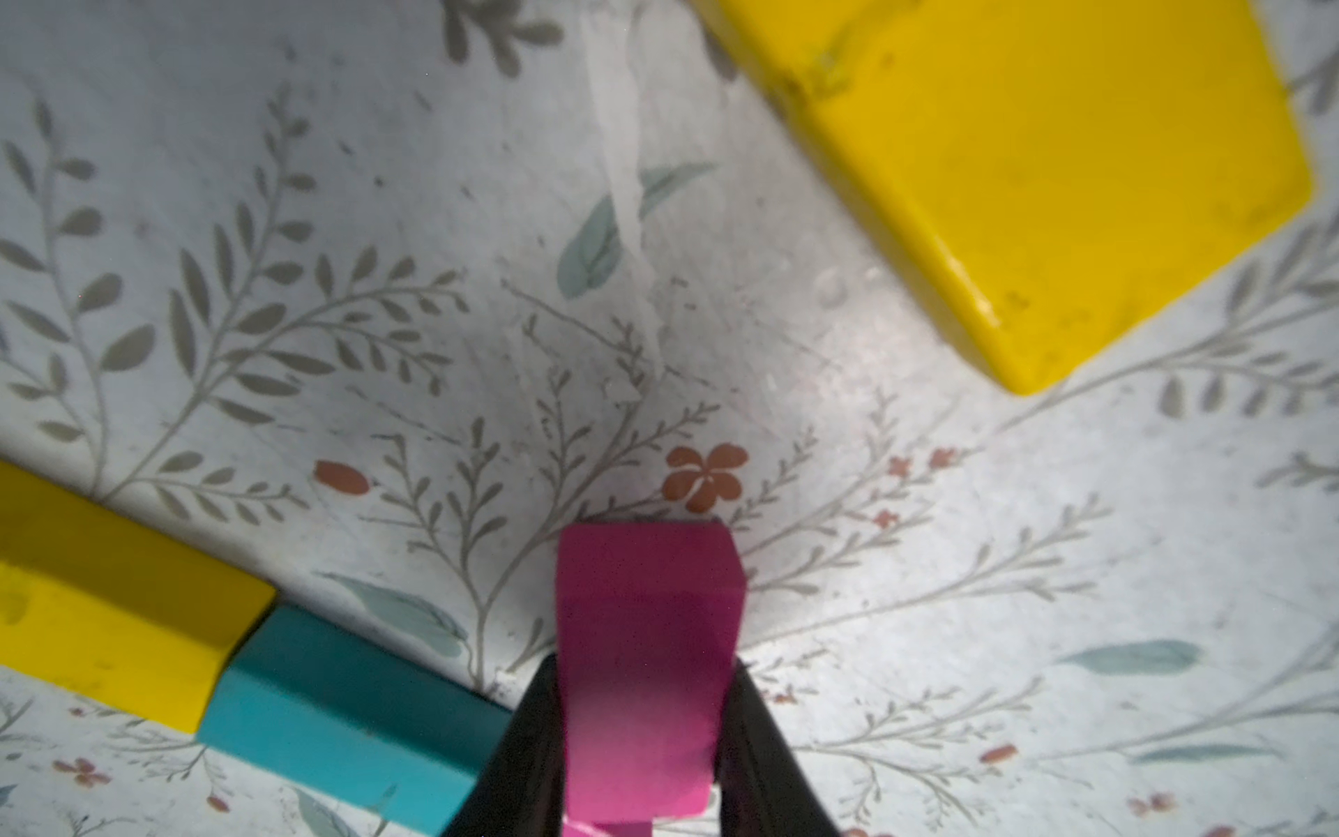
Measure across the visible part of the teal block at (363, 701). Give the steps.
Actual span ≈ 3.1 cm
Edges: (321, 790), (388, 652)
Span in pixels = √((388 − 321)² + (790 − 652)²) = 153 px
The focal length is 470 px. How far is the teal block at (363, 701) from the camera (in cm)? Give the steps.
Depth = focal length × actual span ÷ span in pixels = 470 × 3.1 ÷ 153 = 9.5 cm
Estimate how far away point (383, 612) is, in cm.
9.6
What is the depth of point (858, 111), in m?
0.042
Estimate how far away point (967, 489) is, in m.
0.077
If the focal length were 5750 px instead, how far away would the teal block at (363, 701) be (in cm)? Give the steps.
Depth = focal length × actual span ÷ span in pixels = 5750 × 3.1 ÷ 153 = 116.5 cm
